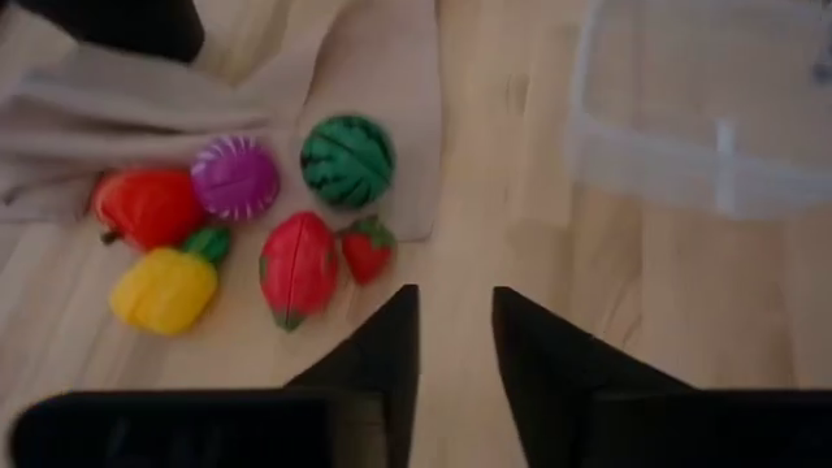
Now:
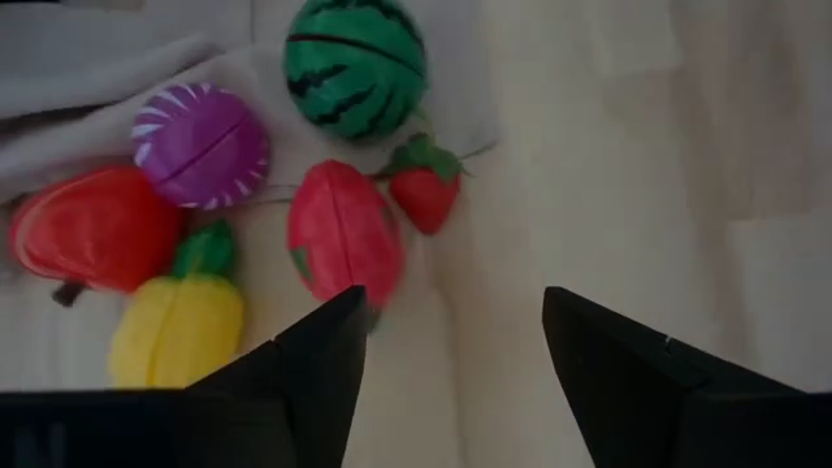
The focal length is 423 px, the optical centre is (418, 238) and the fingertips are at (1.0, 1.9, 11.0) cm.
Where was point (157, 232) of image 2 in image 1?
[183, 219]
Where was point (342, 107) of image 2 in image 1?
[325, 180]
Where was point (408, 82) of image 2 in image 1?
[372, 179]
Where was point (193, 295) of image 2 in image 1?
[186, 265]
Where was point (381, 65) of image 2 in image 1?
[357, 164]
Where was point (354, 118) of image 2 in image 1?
[330, 189]
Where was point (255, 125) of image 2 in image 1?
[274, 176]
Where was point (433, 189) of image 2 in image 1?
[366, 251]
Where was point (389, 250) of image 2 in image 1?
[322, 279]
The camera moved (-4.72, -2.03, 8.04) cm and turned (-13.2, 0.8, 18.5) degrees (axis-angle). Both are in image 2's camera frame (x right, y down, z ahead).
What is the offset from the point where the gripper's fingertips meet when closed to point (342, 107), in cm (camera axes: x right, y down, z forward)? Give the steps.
In image 1: (325, 180)
Lens distortion: small
With the camera's turn undone = (325, 180) rotated by (13.2, -0.8, -18.5) degrees = (283, 113)
Shift in x = 283 - 342 = -59 px
Pixels from centre = 283 - 418 = -135 px
Depth = (focal length · move right - pixels from centre · move ahead) / shift = (423 · (-4.72) - (-135) · 8.04) / (-59) = (-1996.56 - (-1085.4)) / (-59) = -911.16 / (-59) = 15.4 cm
Right of the camera = (x - centre x) · depth / focal length = (342 - 418) · 15.4 / 423 = -2.8 cm
Down from the camera = (y - centre y) · depth / focal length = (107 - 238) · 15.4 / 423 = -4.8 cm
From the fingertips = (right, down, depth) - fingertips = (-2.8, -4.8, 15.4) - (1.0, 1.9, 11.0) = (-3.8, -6.7, 4.4) cm
Between the fingers? no
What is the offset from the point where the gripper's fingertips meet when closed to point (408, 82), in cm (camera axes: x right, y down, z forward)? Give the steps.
In image 1: (372, 179)
Lens distortion: small
With the camera's turn undone = (372, 179) rotated by (13.2, -0.8, -18.5) degrees = (330, 96)
Shift in x = 330 - 408 = -78 px
Pixels from centre = 330 - 418 = -88 px
Depth = (focal length · move right - pixels from centre · move ahead) / shift = (423 · (-4.72) - (-88) · 8.04) / (-78) = (-1996.56 - (-707.52)) / (-78) = -1289.04 / (-78) = 16.5 cm
Right of the camera = (x - centre x) · depth / focal length = (408 - 418) · 16.5 / 423 = -0.4 cm
Down from the camera = (y - centre y) · depth / focal length = (82 - 238) · 16.5 / 423 = -6.1 cm
From the fingertips = (right, down, depth) - fingertips = (-0.4, -6.1, 16.5) - (1.0, 1.9, 11.0) = (-1.4, -8.0, 5.5) cm
Between the fingers? no
